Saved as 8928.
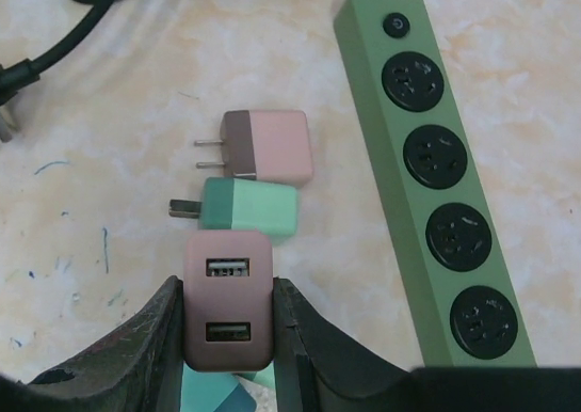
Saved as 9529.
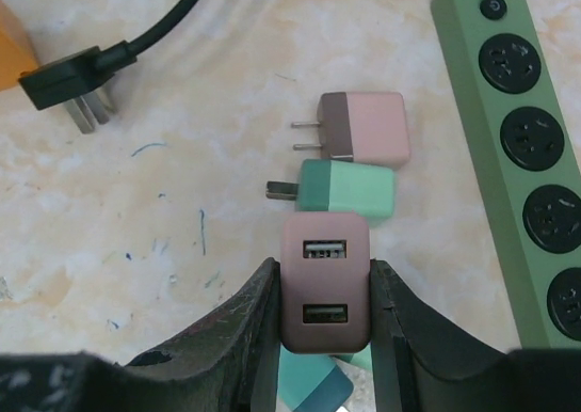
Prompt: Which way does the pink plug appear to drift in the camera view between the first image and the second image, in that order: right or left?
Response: right

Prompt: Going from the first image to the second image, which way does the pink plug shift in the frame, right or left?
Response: right

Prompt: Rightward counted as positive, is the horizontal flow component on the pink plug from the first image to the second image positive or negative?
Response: positive

